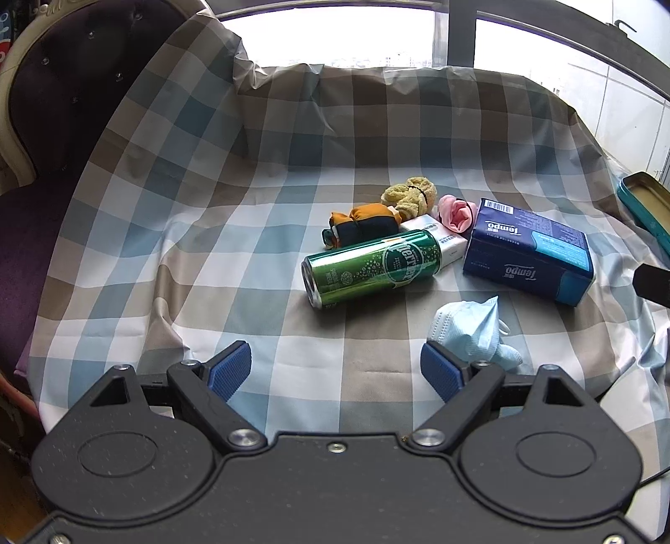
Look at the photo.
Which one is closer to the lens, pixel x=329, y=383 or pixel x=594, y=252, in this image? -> Pixel x=329, y=383.
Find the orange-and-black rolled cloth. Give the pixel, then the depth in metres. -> x=362, y=224, 0.371 m
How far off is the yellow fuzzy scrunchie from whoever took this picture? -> 0.409 m.
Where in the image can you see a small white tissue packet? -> x=444, y=241
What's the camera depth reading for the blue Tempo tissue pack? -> 0.295 m.
